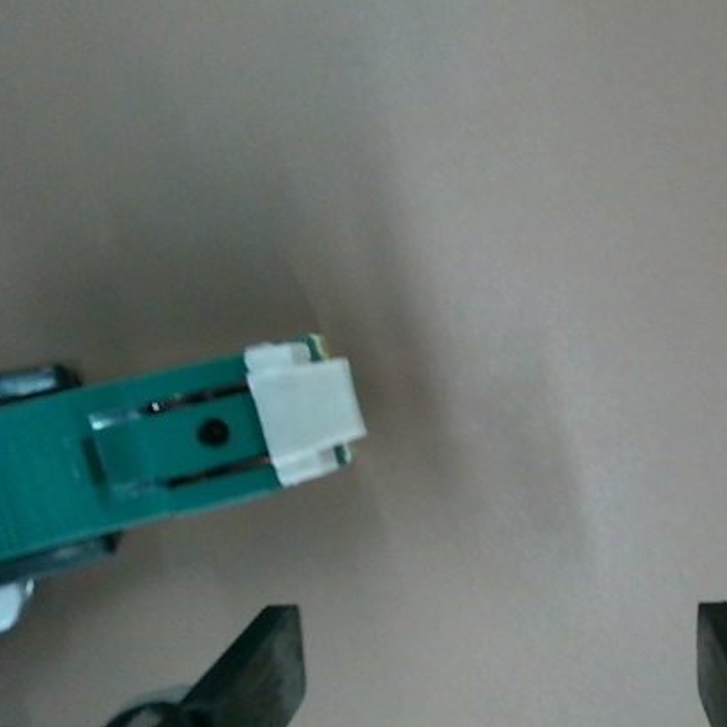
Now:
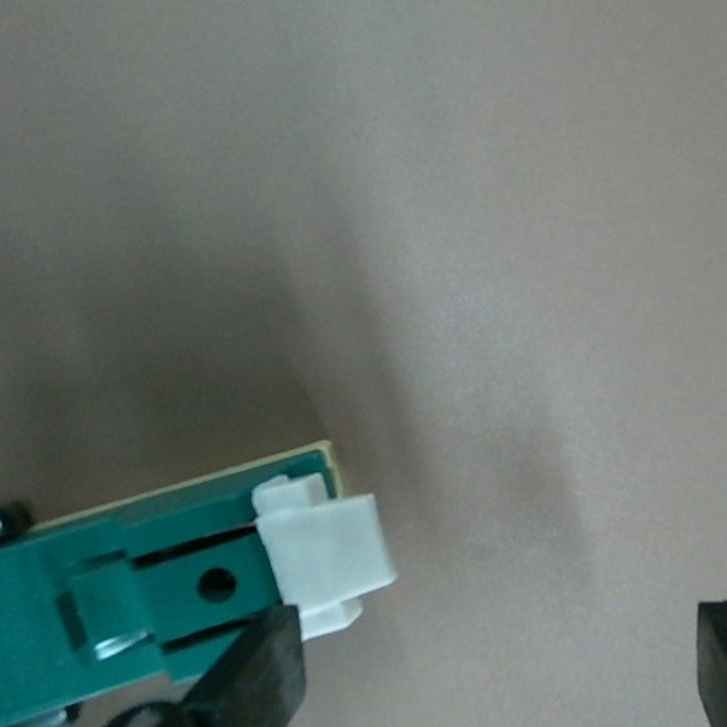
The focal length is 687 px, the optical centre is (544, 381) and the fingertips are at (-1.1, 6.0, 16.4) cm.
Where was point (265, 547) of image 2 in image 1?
[254, 401]
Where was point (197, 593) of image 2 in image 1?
[197, 439]
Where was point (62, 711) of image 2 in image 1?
[84, 540]
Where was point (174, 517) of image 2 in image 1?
[180, 375]
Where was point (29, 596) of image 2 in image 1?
[60, 440]
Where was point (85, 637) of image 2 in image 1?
[104, 476]
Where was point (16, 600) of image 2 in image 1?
[50, 443]
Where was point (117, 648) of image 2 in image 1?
[130, 488]
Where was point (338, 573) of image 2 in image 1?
[315, 425]
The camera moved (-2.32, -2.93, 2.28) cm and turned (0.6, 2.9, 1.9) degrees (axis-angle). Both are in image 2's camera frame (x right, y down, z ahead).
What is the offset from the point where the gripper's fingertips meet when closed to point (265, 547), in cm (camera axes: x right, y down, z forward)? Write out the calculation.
Match in image 1: (254, 401)
Lens distortion: small
Without the rotation = (254, 401) rotated by (-0.6, -2.9, -1.9) degrees = (213, 419)
Disparity in y = 419 − 547 = -128 px
Pixels from centre = 419 − 381 = 38 px
Depth = (focal length × move down − pixels from centre × move ahead) / disparity = (687 × (-2.93) − 38 × 2.28) / (-128) = (-2012.91 − 86.64) / (-128) = -2099.55 / (-128) = 16.4 cm
Right of the camera = (x − centre x) × depth / focal length = (265 − 544) × 16.4 / 687 = -6.7 cm
Down from the camera = (y − centre y) × depth / focal length = (547 − 381) × 16.4 / 687 = 4.0 cm
From the fingertips = (right, down, depth) − fingertips = (-6.7, 4.0, 16.4) − (-1.1, 6.0, 16.4) = (-5.6, -2.0, 0.0) cm
Is that point where the fingertips would close? no
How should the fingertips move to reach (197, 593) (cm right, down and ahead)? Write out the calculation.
Match in image 1: (197, 439)
Lens distortion: small
Without the rotation = (197, 439) rotated by (-0.6, -2.9, -1.9) degrees = (154, 460)
Disparity in y = 460 − 593 = -133 px
Pixels from centre = 460 − 381 = 79 px
Depth = (focal length × move down − pixels from centre × move ahead) / disparity = (687 × (-2.93) − 79 × 2.28) / (-133) = (-2012.91 − 180.12) / (-133) = -2193.03 / (-133) = 16.5 cm
Right of the camera = (x − centre x) × depth / focal length = (197 − 544) × 16.5 / 687 = -8.3 cm
Down from the camera = (y − centre y) × depth / focal length = (593 − 381) × 16.5 / 687 = 5.1 cm
From the fingertips = (right, down, depth) − fingertips = (-8.3, 5.1, 16.5) − (-1.1, 6.0, 16.4) = (-7.2, -0.9, 0.1) cm
Is that point where the fingertips would close? no
